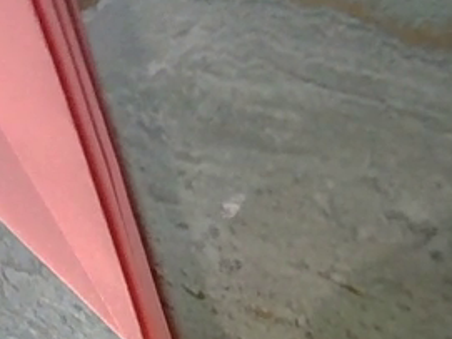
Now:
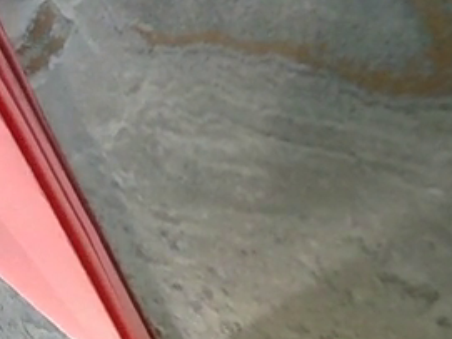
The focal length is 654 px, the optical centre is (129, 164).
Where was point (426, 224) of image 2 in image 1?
[437, 166]
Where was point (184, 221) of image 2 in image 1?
[205, 161]
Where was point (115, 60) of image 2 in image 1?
[170, 5]
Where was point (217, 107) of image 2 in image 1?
[263, 54]
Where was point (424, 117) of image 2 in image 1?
out of view
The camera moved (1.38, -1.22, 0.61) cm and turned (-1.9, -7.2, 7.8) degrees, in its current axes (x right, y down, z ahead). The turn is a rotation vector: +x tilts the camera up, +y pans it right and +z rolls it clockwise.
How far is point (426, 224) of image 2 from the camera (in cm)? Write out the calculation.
Match in image 1: (437, 166)
Lens distortion: small
With the camera's turn undone = (437, 166) rotated by (1.9, 7.2, -7.8) degrees = (540, 93)
Shift in y = 93 - 224 = -131 px
Pixels from centre = 93 - 164 = -71 px
Depth = (focal length · move down - pixels from centre · move ahead) / shift = (654 · (-1.22) - (-71) · 0.61) / (-131) = (-797.88 - (-43.31)) / (-131) = -754.57 / (-131) = 5.8 cm
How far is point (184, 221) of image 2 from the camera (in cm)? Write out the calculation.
Match in image 1: (205, 161)
Lens distortion: small
With the camera's turn undone = (205, 161) rotated by (1.9, 7.2, -7.8) degrees = (287, 123)
Shift in x = 287 - 184 = 103 px
Pixels from centre = 287 - 129 = 158 px
Depth = (focal length · move right - pixels from centre · move ahead) / shift = (654 · 1.38 - 158 · 0.61) / 103 = (902.52 - 96.38) / 103 = 806.14 / 103 = 7.8 cm
